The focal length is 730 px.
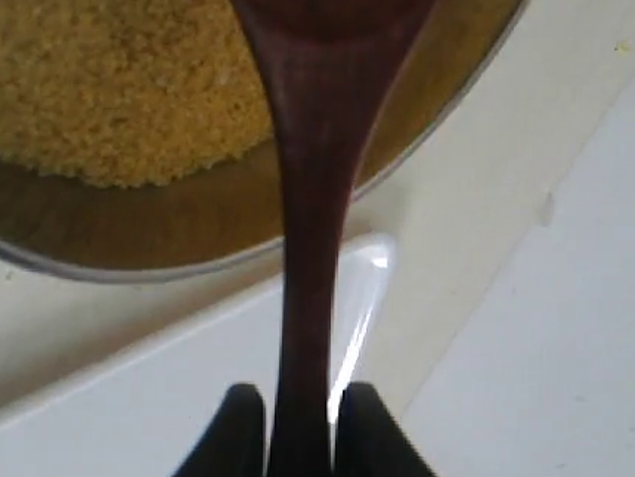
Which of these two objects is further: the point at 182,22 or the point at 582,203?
the point at 582,203

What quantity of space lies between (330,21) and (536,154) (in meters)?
0.336

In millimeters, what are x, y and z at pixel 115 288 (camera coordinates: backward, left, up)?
(-239, 67, -17)

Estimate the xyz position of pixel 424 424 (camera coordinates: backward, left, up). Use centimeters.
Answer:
(-54.6, -8.0, -13.9)

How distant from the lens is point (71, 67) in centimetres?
12.3

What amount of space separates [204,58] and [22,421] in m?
0.166

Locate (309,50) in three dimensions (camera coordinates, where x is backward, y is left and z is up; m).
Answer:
(-0.091, 0.001, 0.023)

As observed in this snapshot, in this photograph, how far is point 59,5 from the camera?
0.115 metres

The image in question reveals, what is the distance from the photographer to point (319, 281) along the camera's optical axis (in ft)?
0.316

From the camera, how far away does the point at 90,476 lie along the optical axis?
307mm

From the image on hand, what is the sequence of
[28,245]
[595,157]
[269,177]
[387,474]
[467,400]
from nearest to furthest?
[387,474], [28,245], [269,177], [595,157], [467,400]

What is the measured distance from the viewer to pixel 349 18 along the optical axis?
0.297ft

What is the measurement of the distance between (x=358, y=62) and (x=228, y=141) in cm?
7.5

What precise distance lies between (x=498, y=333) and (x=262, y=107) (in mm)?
369

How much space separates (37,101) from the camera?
123 millimetres

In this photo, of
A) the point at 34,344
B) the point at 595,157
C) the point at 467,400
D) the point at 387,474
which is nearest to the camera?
the point at 387,474

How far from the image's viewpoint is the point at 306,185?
9.4 centimetres

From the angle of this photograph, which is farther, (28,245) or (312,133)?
(28,245)

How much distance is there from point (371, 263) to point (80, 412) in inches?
5.71

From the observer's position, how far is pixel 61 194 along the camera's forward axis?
13.5 cm

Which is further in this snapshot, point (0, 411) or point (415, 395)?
point (415, 395)

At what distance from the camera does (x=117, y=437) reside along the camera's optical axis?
0.983ft
